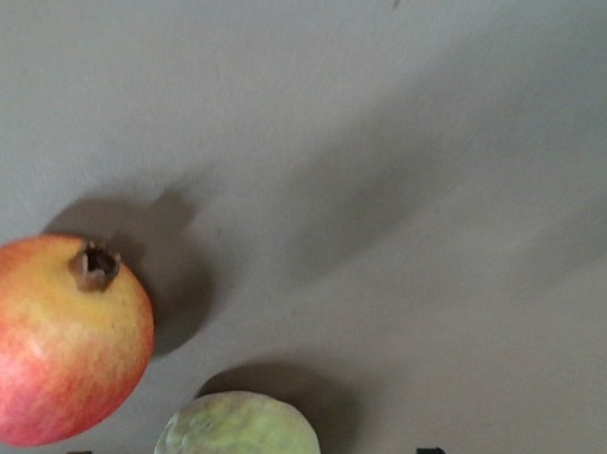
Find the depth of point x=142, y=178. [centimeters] roughly 21.8 centimeters
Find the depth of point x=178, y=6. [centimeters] roughly 19.7 centimeters
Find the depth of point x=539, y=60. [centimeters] roughly 19.0 centimeters
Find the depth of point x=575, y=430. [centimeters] roughly 23.2 centimeters
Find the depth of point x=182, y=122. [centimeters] roughly 20.9 centimeters
